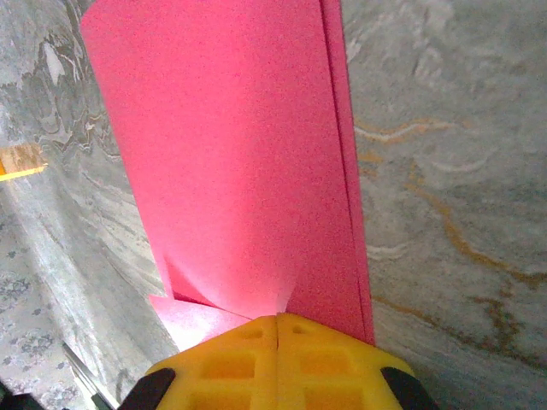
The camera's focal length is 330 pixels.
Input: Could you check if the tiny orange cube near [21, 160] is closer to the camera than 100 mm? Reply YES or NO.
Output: NO.
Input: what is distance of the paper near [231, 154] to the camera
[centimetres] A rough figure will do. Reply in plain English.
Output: The depth of the paper near [231, 154] is 8 cm.
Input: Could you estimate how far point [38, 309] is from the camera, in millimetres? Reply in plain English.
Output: Point [38, 309] is at a depth of 611 mm.
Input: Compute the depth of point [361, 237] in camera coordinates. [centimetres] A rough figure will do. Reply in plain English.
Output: Point [361, 237] lies at roughly 7 cm from the camera.
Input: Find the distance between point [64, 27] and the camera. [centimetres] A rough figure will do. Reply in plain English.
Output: Point [64, 27] is at a depth of 13 cm.
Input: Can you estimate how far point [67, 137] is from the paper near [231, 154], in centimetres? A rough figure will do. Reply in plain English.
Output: The distance from the paper near [231, 154] to point [67, 137] is 14 cm.
